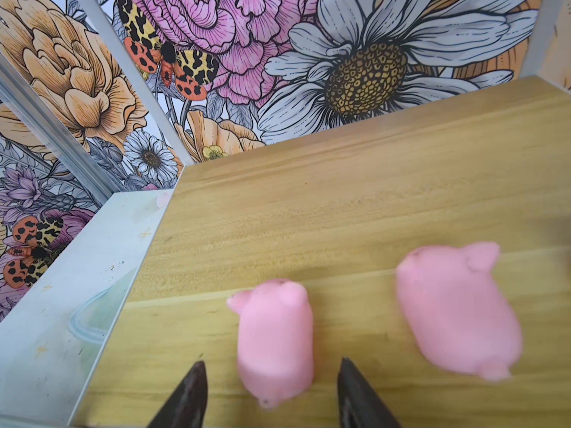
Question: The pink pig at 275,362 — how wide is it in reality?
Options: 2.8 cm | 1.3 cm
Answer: 2.8 cm

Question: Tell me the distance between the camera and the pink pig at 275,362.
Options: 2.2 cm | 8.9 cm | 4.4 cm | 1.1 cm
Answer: 8.9 cm

